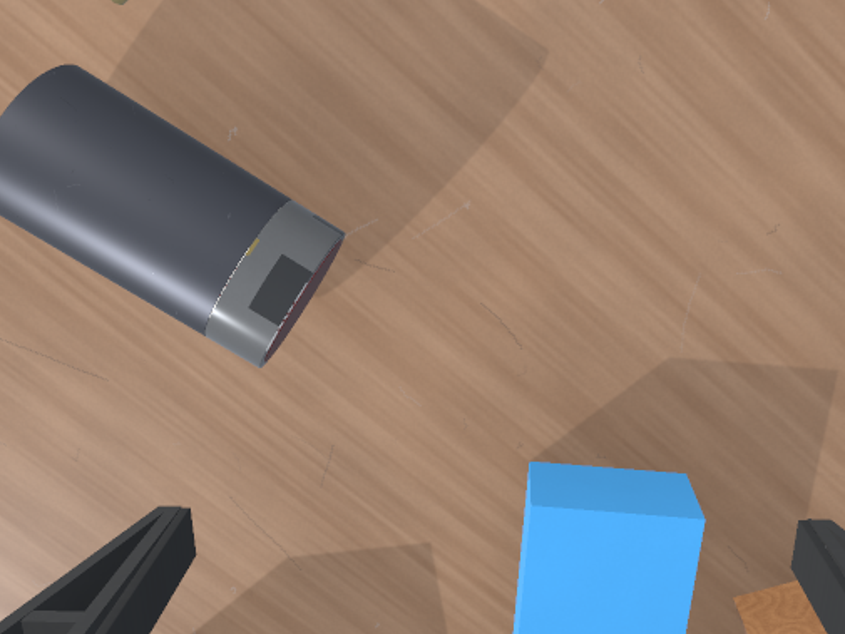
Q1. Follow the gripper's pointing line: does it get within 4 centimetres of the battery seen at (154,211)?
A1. Nope

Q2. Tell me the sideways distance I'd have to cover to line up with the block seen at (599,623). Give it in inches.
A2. Close to 1.0 inches to the right.

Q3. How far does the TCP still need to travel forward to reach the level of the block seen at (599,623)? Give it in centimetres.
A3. 5.0 centimetres more.

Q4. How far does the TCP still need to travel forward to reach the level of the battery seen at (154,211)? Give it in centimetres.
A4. Still 4.3 centimetres.

